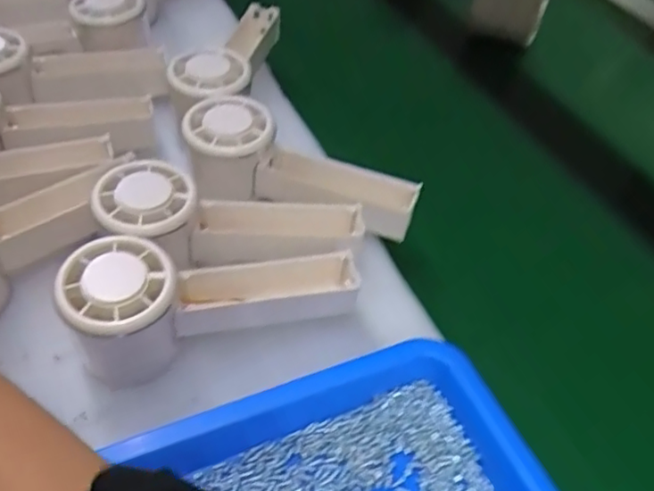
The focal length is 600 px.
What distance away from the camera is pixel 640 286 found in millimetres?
568

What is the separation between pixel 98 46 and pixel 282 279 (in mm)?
247

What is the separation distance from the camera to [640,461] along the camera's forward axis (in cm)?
59.8

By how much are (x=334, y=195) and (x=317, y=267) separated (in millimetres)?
50

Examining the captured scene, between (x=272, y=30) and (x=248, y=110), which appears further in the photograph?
(x=272, y=30)

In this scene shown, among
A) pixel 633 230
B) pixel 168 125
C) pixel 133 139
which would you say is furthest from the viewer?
pixel 633 230

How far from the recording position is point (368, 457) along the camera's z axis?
297 millimetres

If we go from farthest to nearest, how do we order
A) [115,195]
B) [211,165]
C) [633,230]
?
[633,230], [211,165], [115,195]

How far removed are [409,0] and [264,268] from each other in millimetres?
491

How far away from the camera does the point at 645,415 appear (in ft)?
1.945

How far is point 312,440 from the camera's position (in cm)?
30.1

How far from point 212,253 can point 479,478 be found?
182 mm

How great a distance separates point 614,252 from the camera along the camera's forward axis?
560 millimetres

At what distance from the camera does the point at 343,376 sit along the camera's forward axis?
0.304 metres

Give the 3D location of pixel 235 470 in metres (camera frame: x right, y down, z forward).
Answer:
(-0.044, 0.108, 0.287)

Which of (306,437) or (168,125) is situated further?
(168,125)

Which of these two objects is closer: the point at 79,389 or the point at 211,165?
the point at 79,389

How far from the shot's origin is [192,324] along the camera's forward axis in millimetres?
312

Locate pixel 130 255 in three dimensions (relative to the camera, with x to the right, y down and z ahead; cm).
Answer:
(-9.8, 0.5, 29.6)

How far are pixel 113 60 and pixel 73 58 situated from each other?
0.095ft

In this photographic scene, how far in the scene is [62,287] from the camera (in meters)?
0.280

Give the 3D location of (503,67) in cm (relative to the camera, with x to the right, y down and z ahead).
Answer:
(16.9, -17.1, 59.3)

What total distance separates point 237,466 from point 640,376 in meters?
0.452
